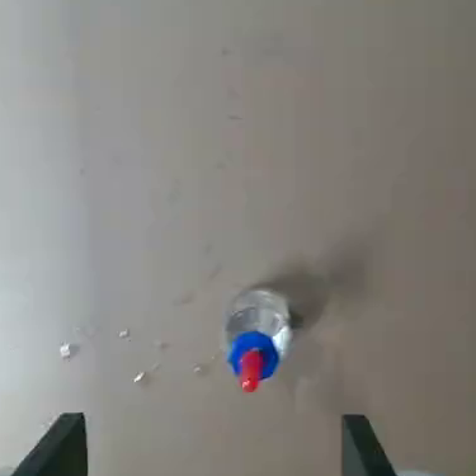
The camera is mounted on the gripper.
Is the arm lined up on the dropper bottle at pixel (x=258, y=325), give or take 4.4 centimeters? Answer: yes
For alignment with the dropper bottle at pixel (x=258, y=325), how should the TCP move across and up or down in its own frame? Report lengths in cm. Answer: right: 1.8 and down: 2.4
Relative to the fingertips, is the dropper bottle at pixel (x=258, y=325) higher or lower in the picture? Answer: higher
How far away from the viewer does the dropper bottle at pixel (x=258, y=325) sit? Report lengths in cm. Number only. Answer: 36.3
